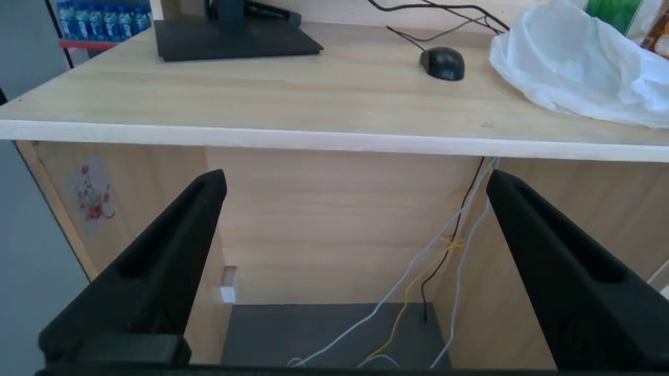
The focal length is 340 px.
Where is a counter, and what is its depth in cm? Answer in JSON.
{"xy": [314, 94], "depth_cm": 38.0}
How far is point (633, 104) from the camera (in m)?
0.33
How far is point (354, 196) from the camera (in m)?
0.95
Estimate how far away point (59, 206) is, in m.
0.40
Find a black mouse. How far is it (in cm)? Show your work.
Location: (442, 63)
Edge pixels: (420, 64), (464, 64)
Apparent span = 464 - 420 = 44 px
True span ~ 6.0 cm
Depth = focal length * true span / apparent span = 340 * 6.0 / 44 = 46.4 cm
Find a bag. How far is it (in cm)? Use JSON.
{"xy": [585, 57], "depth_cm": 36.3}
